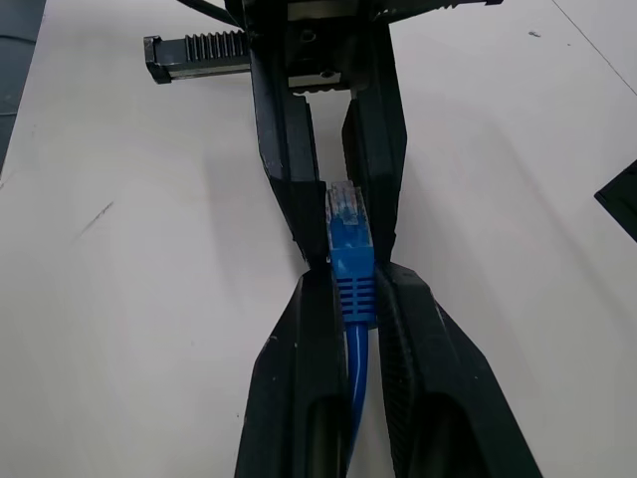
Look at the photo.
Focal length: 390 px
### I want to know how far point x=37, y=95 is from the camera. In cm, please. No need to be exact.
Roughly 20 centimetres.

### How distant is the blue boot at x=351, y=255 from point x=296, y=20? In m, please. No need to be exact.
Roughly 0.06 metres.

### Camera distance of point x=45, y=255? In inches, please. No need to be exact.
Roughly 6 inches.

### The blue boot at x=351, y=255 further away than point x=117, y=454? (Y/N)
N.

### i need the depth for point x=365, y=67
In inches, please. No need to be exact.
Roughly 4 inches.

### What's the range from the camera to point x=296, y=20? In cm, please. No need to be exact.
Roughly 10 centimetres.

